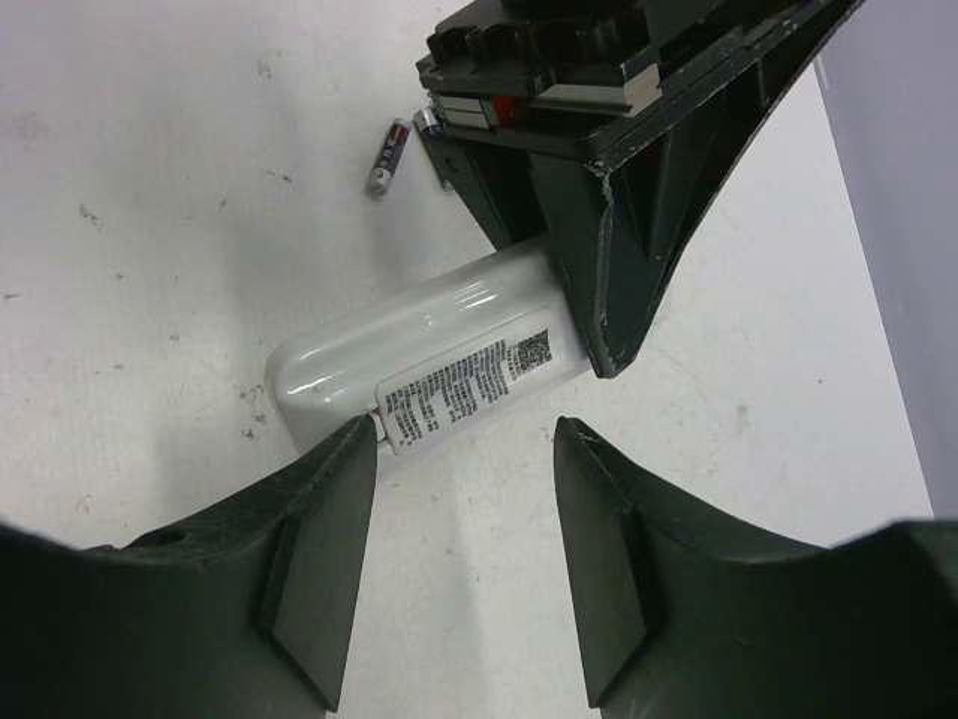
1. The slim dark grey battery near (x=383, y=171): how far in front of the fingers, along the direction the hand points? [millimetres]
167
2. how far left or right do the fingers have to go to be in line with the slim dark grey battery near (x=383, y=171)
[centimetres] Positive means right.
-4.1
